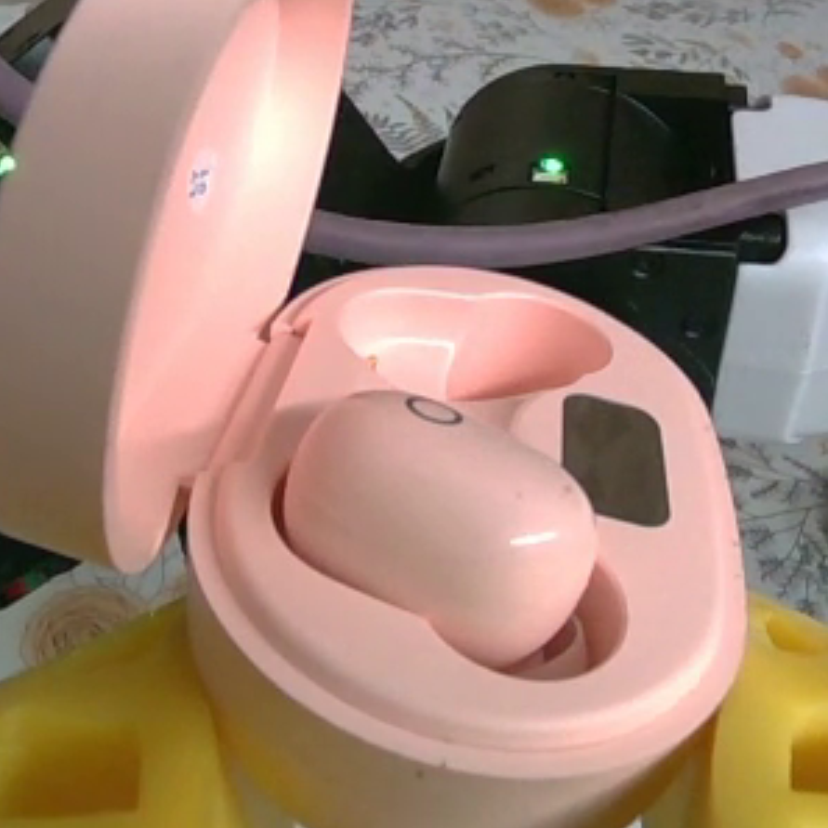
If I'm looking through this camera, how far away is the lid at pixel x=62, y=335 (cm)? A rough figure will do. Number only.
6

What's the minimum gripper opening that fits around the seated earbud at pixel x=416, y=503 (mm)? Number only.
13

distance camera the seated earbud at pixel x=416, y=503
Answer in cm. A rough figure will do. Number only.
7

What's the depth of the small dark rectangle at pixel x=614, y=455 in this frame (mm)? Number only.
86

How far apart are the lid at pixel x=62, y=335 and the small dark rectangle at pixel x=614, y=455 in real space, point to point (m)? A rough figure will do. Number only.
0.04

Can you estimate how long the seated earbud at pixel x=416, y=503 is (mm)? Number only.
20

